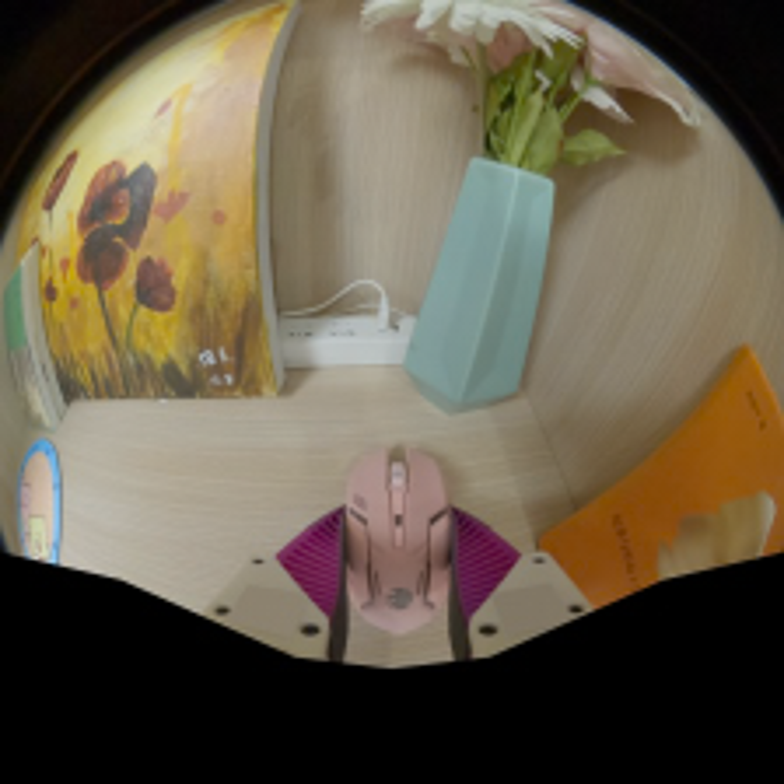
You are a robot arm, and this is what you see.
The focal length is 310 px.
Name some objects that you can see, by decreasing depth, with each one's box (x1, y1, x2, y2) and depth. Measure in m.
1. white power strip: [280, 315, 416, 368], 0.274 m
2. teal vase: [406, 158, 553, 413], 0.183 m

